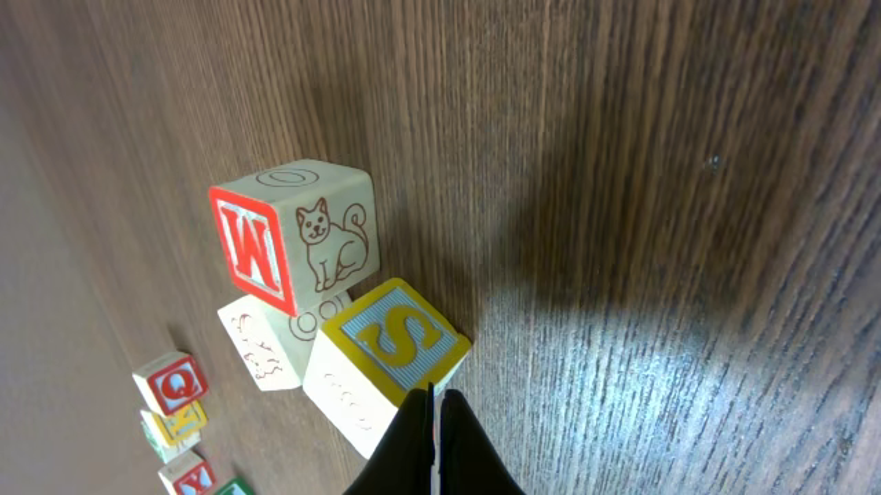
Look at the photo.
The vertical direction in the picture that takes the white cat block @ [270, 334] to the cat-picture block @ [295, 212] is up.
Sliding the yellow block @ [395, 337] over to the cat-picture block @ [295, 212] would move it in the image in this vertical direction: up.
